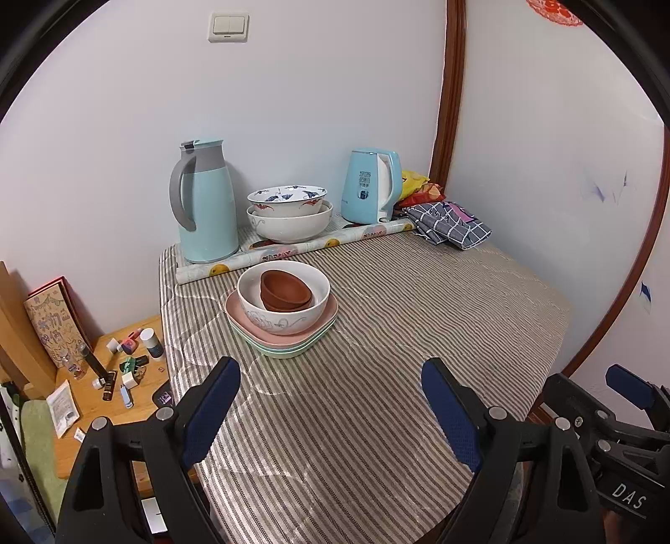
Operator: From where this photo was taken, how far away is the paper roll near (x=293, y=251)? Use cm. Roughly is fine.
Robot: 52 centimetres
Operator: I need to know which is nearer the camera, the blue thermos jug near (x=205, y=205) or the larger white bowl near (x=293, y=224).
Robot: The blue thermos jug
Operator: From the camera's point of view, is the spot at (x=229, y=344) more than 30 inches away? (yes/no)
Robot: No
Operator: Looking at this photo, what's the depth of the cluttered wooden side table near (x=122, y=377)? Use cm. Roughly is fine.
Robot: 39 centimetres
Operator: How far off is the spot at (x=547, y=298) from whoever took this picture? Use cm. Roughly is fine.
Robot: 51 centimetres
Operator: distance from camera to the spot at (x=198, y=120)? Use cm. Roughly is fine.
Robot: 41 centimetres
